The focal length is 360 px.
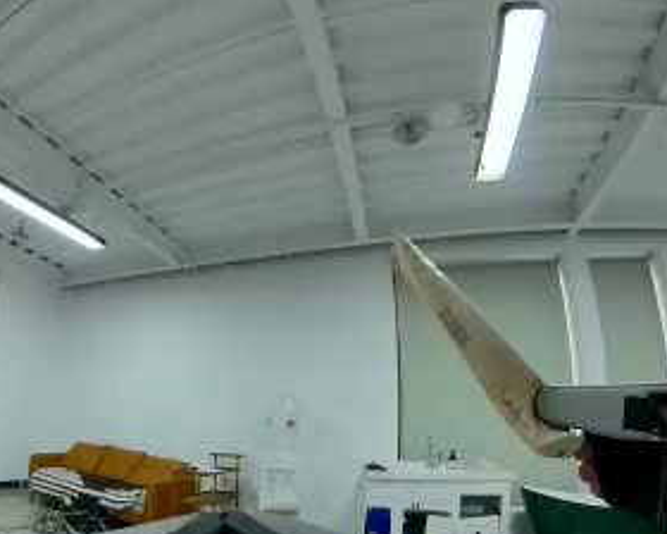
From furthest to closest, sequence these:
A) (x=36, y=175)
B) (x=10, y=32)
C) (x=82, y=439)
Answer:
(x=82, y=439) > (x=36, y=175) > (x=10, y=32)

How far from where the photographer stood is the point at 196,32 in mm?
1652

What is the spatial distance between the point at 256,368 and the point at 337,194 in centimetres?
175.7

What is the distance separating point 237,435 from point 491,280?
280.4cm

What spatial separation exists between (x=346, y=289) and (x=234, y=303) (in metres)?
1.152

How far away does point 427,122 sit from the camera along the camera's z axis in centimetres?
197.4

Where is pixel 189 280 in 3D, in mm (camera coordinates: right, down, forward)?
(-1594, 114, 3824)

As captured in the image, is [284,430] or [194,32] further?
[284,430]

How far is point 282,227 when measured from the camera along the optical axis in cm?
359.0

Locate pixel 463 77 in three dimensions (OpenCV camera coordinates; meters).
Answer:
(0.791, -1.104, 2.118)

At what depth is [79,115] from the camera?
1.928 m

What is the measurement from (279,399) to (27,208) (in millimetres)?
2537

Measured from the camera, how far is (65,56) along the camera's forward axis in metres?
1.538

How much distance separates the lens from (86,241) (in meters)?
2.668

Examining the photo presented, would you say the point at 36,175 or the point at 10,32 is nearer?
the point at 10,32

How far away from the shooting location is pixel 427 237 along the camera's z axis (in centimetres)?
342.0

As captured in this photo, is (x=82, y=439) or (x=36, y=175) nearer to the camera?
(x=36, y=175)

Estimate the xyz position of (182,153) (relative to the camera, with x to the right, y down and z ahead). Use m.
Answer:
(-1.047, -0.862, 2.457)

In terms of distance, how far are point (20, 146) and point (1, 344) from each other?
265.0cm

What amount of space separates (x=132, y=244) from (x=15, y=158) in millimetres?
1849

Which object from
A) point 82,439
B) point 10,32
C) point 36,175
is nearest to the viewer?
point 10,32

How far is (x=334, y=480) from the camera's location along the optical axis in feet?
9.161

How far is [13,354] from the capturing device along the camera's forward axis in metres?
3.015
